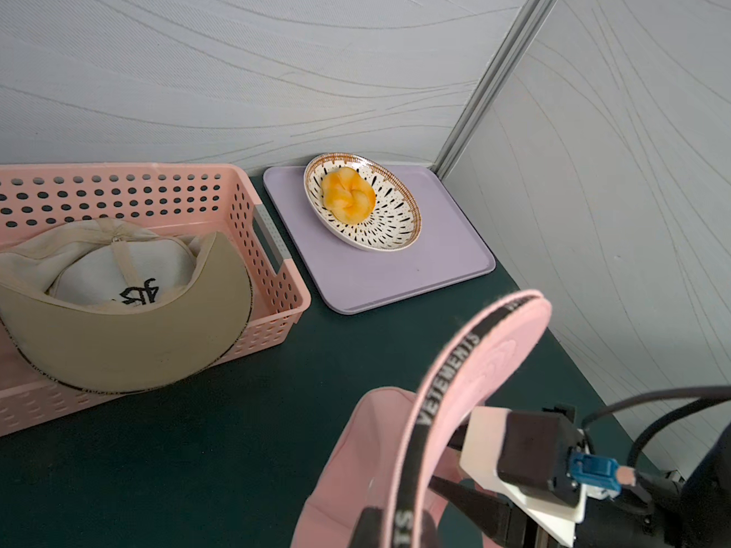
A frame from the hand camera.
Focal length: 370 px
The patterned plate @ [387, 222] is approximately 20.4 cm in width.
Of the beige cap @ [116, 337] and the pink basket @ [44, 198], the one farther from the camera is the pink basket.
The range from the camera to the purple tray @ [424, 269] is 63.7 cm.
